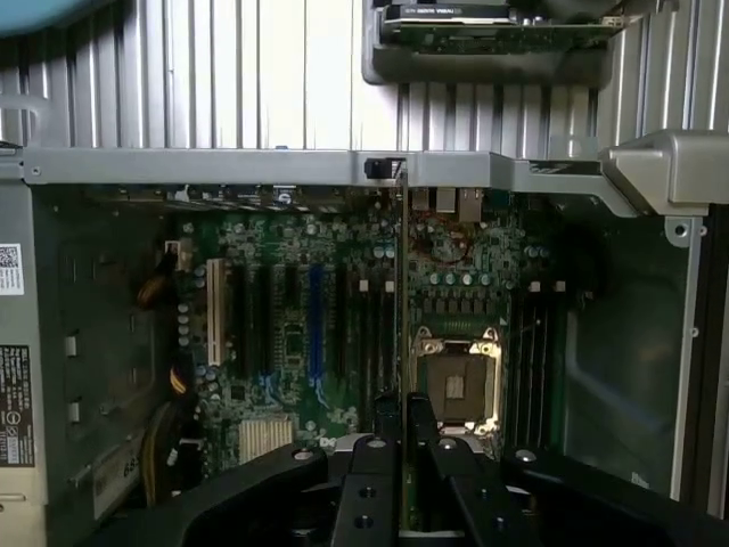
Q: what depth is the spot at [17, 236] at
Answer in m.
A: 0.219m
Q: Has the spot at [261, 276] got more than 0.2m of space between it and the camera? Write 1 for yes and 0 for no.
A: 1
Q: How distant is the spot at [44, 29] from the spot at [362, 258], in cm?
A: 30.1cm
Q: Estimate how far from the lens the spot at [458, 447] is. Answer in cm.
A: 10.9cm
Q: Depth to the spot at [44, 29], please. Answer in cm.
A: 34.0cm
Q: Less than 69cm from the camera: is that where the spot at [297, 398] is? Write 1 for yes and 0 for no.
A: 1
